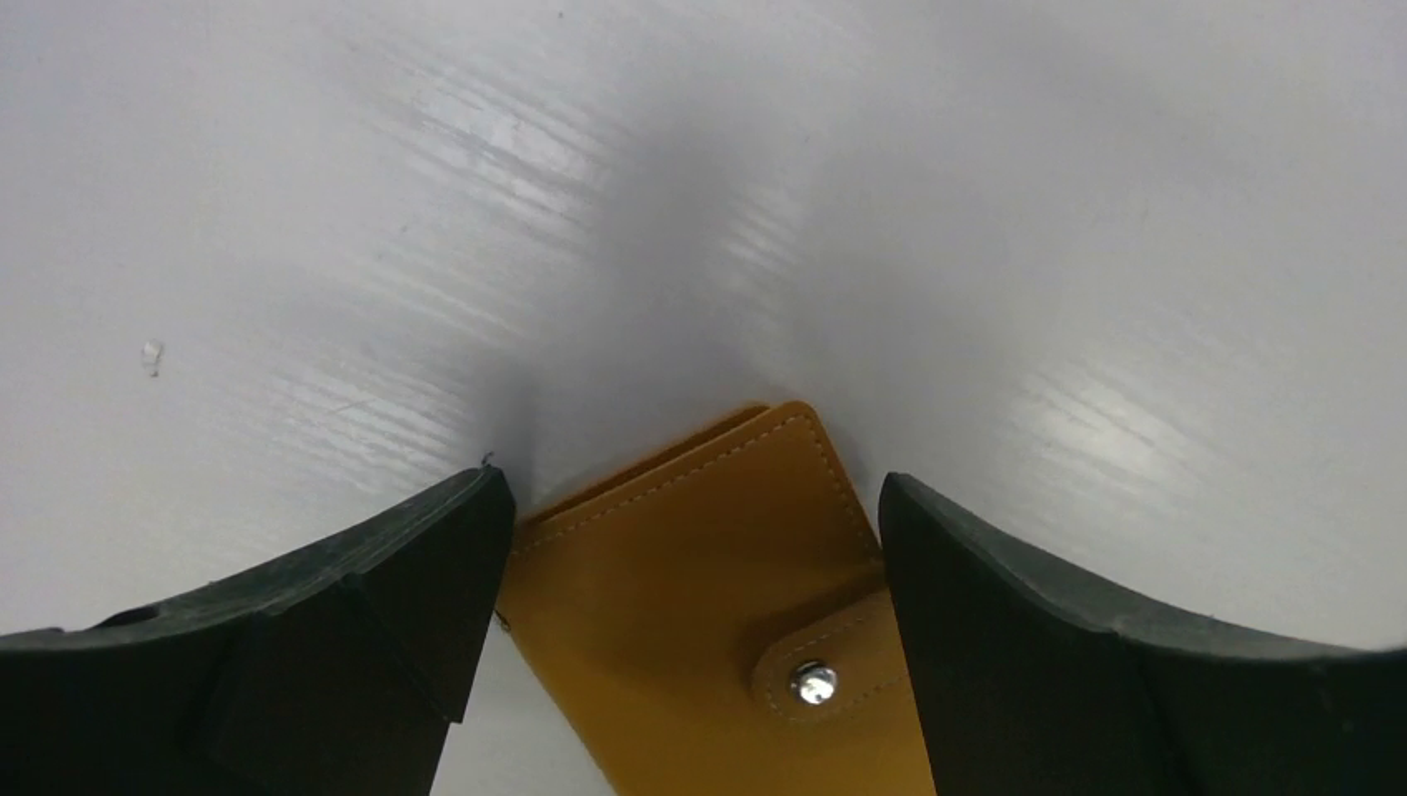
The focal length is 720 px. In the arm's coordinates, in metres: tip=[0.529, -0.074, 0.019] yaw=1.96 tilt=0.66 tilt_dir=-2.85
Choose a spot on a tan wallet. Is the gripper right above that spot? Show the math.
Tan wallet: pixel (696, 592)
Going straight down, the gripper lands at: (690, 486)
Gap right in the image ~ 0.001 m
Gap up in the image ~ -0.022 m
Image right, in the arm's axes = (cos(yaw), sin(yaw)) = (cos(1.96), sin(1.96)) = (-0.379, 0.925)
Image up, in the arm's axes = (-sin(yaw), cos(yaw)) = (-0.925, -0.379)
Move = gap right * image right + gap up * image up = 0.001 * (-0.379, 0.925) + (-0.022) * (-0.925, -0.379) = (0.020, 0.009) m
Target = tip + move = (0.529, -0.074) + (0.020, 0.009) = (0.549, -0.065) m
Distance to move = sqrt(0.020**2 + 0.009**2) = 0.022 m
Lined up (within 0.02 m)? 0.022 >= 0.02, so no
